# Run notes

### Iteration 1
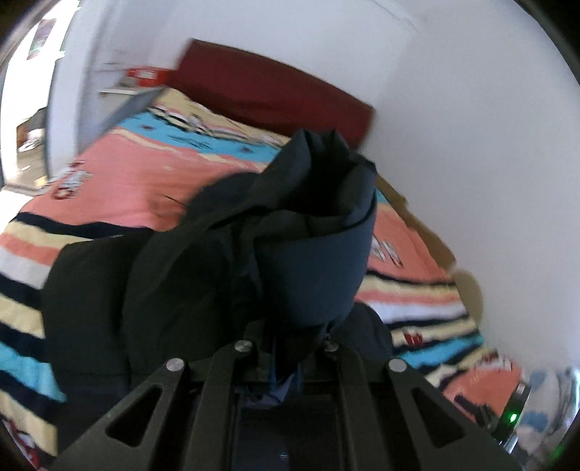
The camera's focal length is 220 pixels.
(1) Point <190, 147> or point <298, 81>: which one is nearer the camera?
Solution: Point <190, 147>, by the look of it.
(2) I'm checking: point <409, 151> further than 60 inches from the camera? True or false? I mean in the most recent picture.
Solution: false

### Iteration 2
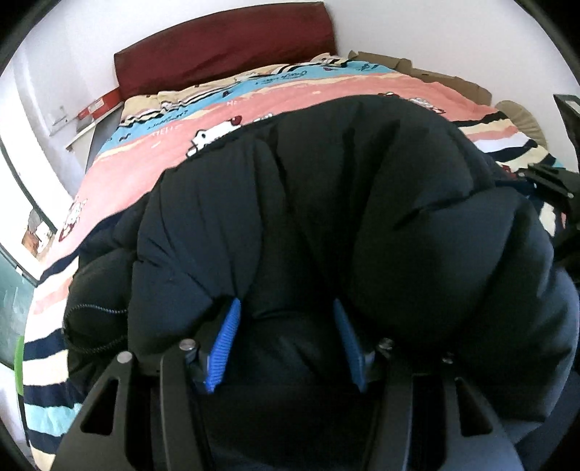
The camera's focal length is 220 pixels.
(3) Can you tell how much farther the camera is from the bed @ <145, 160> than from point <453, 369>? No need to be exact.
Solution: My estimate is 16 inches.
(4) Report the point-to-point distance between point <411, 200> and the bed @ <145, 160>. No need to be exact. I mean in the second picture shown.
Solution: About 23 inches, straight-line.
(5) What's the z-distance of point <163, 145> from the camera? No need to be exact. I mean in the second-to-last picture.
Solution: It's roughly 29 inches from the lens.
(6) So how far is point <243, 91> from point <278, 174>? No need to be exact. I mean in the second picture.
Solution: It comes to 35 inches.
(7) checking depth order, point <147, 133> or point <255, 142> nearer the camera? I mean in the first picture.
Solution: It looks like point <147, 133> is nearer.
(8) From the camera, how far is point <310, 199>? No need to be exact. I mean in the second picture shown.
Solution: I'd say 4 inches.
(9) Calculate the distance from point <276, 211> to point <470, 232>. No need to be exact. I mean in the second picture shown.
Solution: Close to 4 inches.
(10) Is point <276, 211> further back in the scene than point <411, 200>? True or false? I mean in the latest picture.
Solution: true
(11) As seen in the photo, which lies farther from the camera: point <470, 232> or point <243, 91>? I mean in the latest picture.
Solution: Point <243, 91> is the more distant one.
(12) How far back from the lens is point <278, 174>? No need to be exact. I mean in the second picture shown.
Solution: Point <278, 174> sits about 5 inches away.
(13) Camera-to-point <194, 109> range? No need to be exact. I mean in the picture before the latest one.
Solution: 43 inches from the camera.
